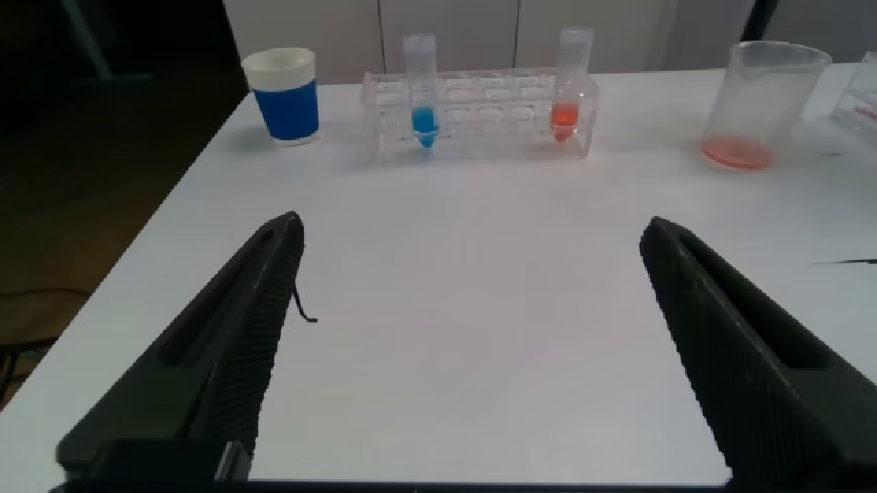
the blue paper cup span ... 10.9 centimeters
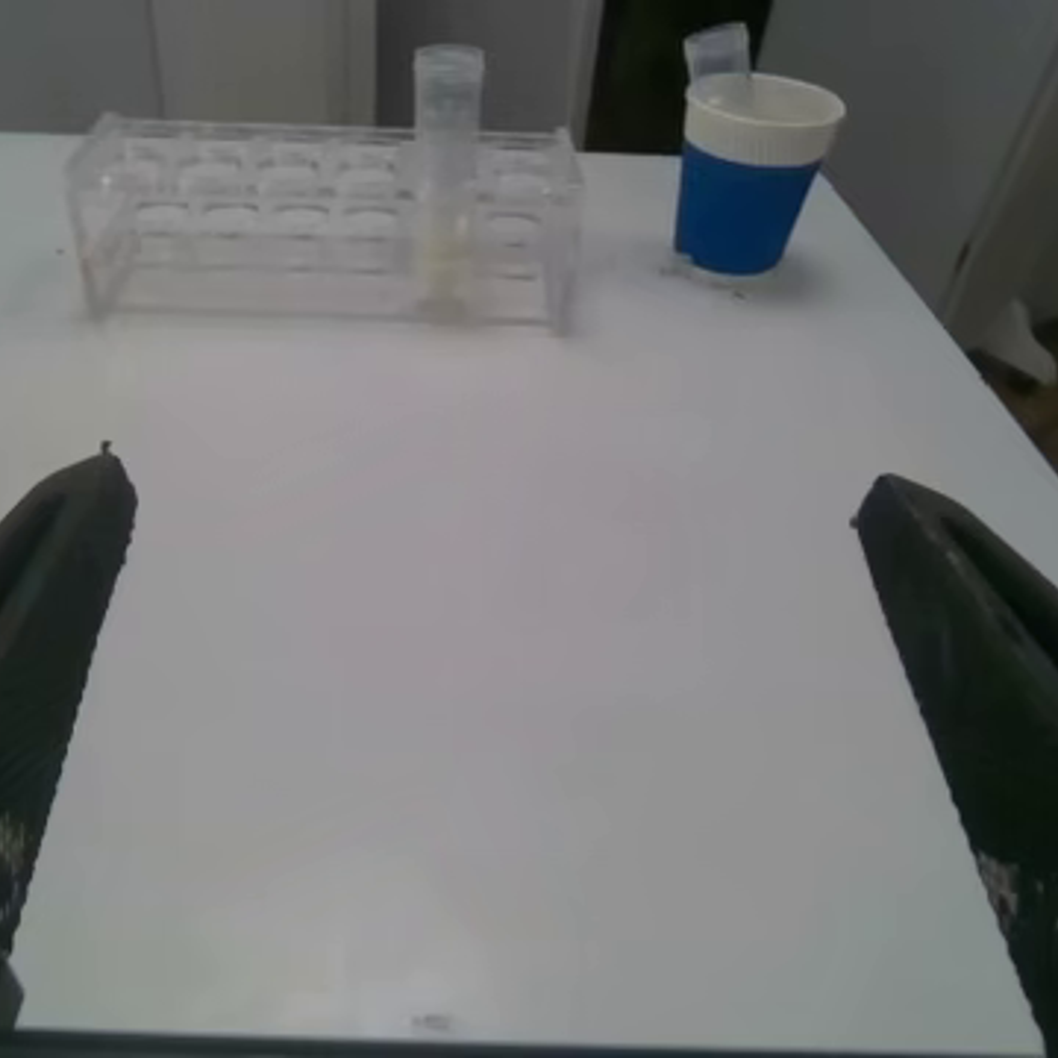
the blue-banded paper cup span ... 10.6 centimeters
